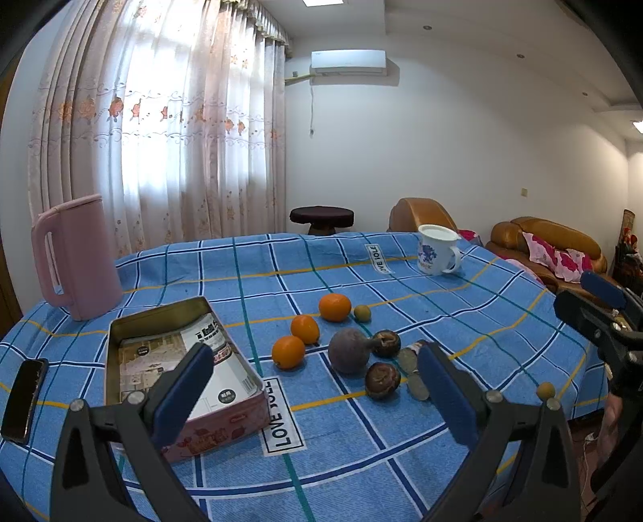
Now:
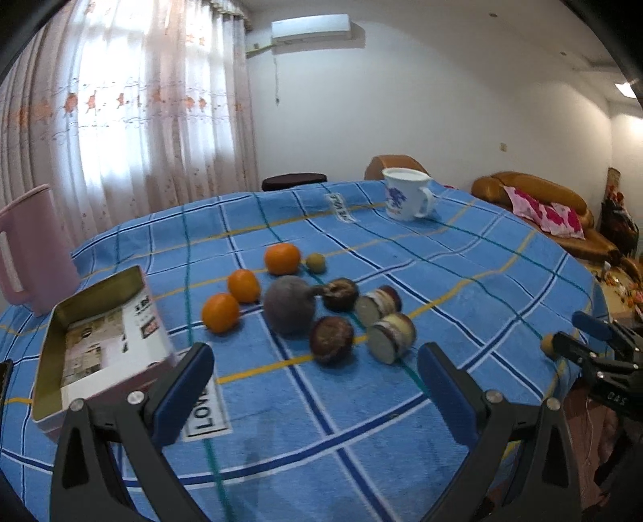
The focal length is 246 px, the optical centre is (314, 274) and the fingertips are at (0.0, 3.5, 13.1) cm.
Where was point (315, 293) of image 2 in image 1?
[372, 344]
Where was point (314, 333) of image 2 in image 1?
[369, 375]
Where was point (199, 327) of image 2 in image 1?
[265, 361]
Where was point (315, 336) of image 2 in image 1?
[370, 377]
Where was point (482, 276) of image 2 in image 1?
[496, 332]
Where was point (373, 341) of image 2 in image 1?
[413, 384]
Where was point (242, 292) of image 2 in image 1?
[305, 335]
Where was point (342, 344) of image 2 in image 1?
[393, 385]
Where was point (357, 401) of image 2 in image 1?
[401, 426]
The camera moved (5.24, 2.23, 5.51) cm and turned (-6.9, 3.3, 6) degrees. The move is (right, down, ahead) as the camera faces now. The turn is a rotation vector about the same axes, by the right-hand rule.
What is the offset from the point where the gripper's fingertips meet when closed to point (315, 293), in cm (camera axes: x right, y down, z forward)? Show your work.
Match in image 1: (372, 344)
Lens distortion: too large to triangulate
Estimated depth ≈ 20.6 cm
Right of the camera = (x - centre x) × depth / focal length = (315 - 314) × 20.6 / 246 = 0.1 cm
Down from the camera = (y - centre y) × depth / focal length = (293 - 274) × 20.6 / 246 = 1.6 cm
From the fingertips = (right, down, depth) - fingertips = (0.1, 1.6, 20.6) - (0.0, 3.5, 13.1) = (0.1, -1.9, 7.5) cm
If I closed now, would that point be between the fingertips? no
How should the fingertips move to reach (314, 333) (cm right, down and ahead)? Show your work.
Match in image 1: (369, 375)
Lens distortion: too large to triangulate
Estimated depth ≈ 19.3 cm
Right of the camera = (x - centre x) × depth / focal length = (314 - 314) × 19.3 / 246 = 0.0 cm
Down from the camera = (y - centre y) × depth / focal length = (333 - 274) × 19.3 / 246 = 4.6 cm
From the fingertips = (right, down, depth) - fingertips = (0.0, 4.6, 19.3) - (0.0, 3.5, 13.1) = (0.0, 1.1, 6.2) cm
If I closed now, would that point be between the fingertips? no
